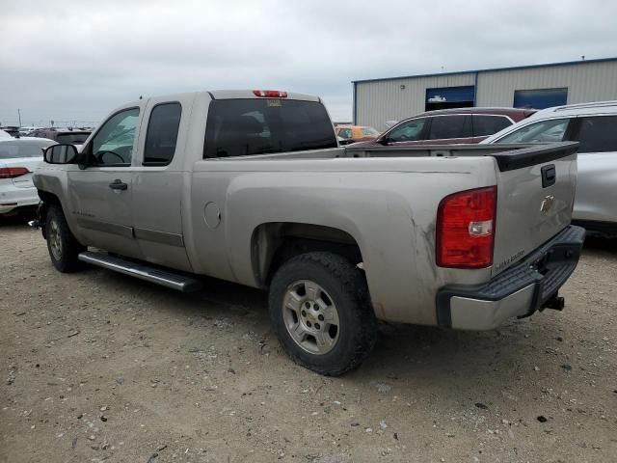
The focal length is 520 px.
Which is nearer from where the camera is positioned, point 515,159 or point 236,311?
point 515,159

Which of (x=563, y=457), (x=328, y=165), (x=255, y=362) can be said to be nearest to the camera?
(x=563, y=457)

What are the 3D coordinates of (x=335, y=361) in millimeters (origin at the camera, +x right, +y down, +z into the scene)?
(166, 813, 3277)

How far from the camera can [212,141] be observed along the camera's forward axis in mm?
4008

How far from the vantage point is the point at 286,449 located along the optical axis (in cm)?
272

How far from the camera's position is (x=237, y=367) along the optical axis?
3.59 m

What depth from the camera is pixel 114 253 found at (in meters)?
5.27

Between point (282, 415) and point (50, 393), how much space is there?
1515 mm

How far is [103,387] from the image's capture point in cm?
336

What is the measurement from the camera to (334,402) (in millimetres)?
3129

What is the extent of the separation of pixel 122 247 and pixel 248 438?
265 cm

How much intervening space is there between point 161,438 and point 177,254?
5.49 feet

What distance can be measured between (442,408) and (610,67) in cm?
2605

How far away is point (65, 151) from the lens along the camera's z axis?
16.8 ft

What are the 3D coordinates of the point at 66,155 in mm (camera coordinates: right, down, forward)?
(-2376, -742, 5121)

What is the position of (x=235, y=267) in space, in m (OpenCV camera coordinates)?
(-0.52, 0.26, 3.77)

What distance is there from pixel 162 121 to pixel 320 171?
6.05 ft

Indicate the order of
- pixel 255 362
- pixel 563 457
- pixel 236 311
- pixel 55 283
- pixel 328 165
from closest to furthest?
pixel 563 457
pixel 328 165
pixel 255 362
pixel 236 311
pixel 55 283

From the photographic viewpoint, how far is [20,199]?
8789 mm

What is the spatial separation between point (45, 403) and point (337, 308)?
187 cm

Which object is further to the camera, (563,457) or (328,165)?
(328,165)

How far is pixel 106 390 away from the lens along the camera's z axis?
3.32 meters

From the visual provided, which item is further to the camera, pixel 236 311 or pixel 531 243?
pixel 236 311
